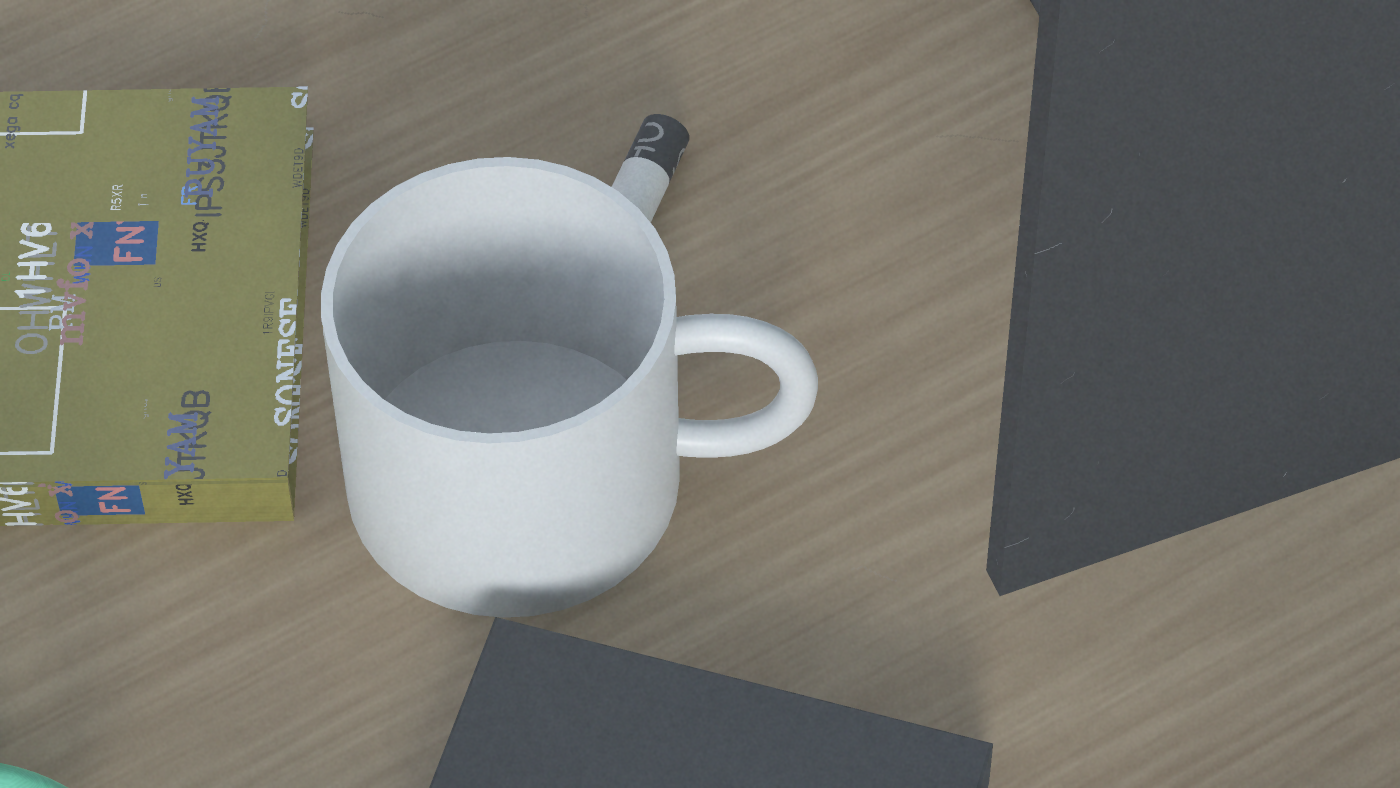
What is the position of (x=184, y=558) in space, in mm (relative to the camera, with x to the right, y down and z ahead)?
(-138, 44, 1070)

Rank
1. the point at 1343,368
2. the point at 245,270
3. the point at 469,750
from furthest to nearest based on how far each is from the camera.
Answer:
the point at 245,270, the point at 469,750, the point at 1343,368

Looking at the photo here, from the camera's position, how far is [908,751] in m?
1.009

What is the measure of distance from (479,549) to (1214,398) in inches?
8.26

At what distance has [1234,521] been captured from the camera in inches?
42.30

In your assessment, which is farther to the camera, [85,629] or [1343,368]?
[85,629]

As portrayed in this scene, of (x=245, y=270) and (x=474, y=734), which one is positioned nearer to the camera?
(x=474, y=734)

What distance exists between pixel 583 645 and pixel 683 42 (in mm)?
222

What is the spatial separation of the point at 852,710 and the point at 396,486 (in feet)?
0.425

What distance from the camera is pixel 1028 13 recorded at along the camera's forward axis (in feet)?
3.862

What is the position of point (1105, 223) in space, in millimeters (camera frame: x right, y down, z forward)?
(86, -36, 849)

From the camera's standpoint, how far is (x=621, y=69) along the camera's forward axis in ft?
3.826

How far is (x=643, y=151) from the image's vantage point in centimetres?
113.0

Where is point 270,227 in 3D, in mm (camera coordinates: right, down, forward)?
(-119, -46, 1109)

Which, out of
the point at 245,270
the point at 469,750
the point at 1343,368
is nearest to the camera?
the point at 1343,368

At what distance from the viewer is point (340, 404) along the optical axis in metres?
1.024

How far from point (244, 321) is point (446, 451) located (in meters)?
0.116

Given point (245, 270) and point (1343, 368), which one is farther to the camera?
point (245, 270)

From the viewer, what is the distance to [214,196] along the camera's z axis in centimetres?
111.5

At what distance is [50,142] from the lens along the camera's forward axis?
112.7cm

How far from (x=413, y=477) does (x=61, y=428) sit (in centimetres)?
11.4

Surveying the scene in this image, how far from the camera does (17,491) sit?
106.3 centimetres

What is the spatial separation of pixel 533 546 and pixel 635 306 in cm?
7.5
